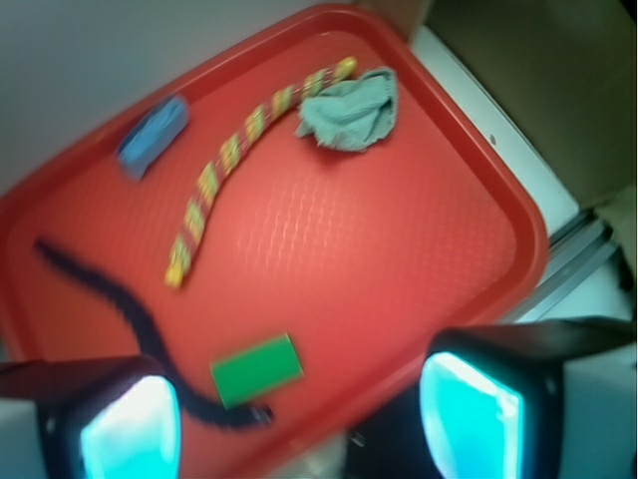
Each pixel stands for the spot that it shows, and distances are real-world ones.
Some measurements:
[INFO] the point at (176, 362) to the point at (177, 77) straight line: 23.8 centimeters.
[INFO] true distance the point at (146, 265) to the point at (86, 40): 17.0 centimeters.
[INFO] distance from camera to the point at (17, 281): 26.3 centimeters.
[INFO] the point at (102, 283) distance from viewpoint: 25.9 centimeters.
[INFO] nearest to cam (the point at (379, 454)|the point at (177, 77)): The point at (379, 454).
[INFO] distance from camera to the point at (176, 362): 24.9 centimeters.
[INFO] the point at (146, 265) depth value: 26.2 centimeters.
